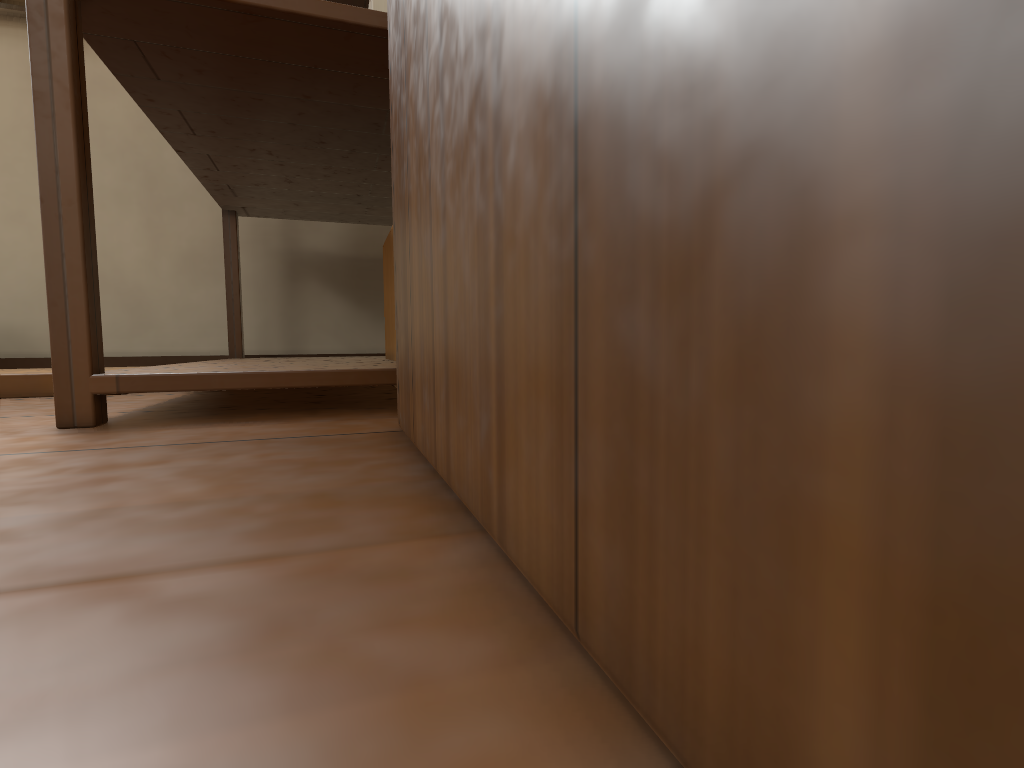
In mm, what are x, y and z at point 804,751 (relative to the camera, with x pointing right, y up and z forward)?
(55, -70, 99)

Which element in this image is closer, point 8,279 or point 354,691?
point 354,691

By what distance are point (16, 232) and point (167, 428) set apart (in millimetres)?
2101

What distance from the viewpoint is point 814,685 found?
3.79 inches

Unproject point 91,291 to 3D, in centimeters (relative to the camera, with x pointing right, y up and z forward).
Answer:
(-63.2, 13.9, 78.3)

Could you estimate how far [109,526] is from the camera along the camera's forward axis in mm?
343

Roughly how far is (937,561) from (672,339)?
0.072 metres

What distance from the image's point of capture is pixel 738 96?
0.109 m

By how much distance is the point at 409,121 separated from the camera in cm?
54.6

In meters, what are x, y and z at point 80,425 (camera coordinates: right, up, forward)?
(-0.642, -0.062, 0.776)

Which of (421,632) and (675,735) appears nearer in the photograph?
(675,735)

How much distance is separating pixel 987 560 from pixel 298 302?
8.657 ft

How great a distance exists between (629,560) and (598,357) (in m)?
0.064

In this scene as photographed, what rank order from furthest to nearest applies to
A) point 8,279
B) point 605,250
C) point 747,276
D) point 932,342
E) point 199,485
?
point 8,279 > point 199,485 > point 605,250 > point 747,276 > point 932,342

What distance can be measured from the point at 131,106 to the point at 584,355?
283.3cm

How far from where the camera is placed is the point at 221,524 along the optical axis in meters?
0.345

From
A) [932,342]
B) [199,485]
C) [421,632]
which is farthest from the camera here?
[199,485]

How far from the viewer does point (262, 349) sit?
241.2cm

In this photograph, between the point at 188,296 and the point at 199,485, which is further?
the point at 188,296

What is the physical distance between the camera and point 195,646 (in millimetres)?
203

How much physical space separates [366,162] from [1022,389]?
164.8 centimetres

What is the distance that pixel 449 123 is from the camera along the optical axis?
14.49 inches

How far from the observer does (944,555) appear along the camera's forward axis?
0.075 meters
